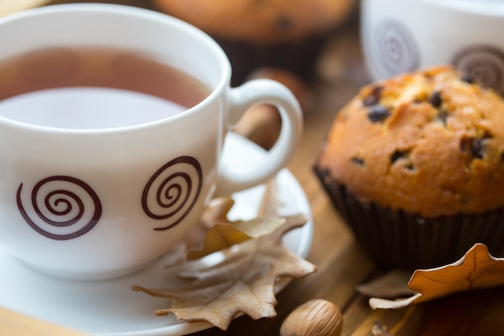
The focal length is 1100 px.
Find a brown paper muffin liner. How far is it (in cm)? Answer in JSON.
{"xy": [273, 56], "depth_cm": 49.2}
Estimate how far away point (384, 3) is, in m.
0.446
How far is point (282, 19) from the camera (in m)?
0.479
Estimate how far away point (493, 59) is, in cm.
42.5
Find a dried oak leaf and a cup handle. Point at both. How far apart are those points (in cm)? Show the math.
Dried oak leaf: pixel (233, 280), depth ≈ 35.7 cm
Cup handle: pixel (282, 143), depth ≈ 38.2 cm
Offset in the image plane ≈ 4.7 cm
Depth offset = 38.2 - 35.7 = 2.5 cm
Total distance = √(offset in the image plane² + depth offset²) = √(4.7² + 2.5²) = 5.3 cm
